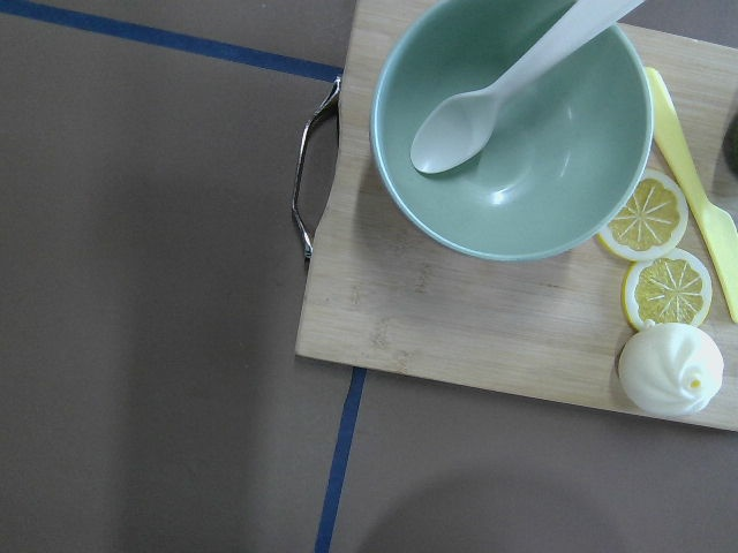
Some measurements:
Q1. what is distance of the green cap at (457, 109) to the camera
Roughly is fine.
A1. No green cap in view.

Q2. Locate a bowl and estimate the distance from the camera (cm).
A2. (554, 195), 30 centimeters

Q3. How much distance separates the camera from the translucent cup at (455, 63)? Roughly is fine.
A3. Translucent cup not visible.

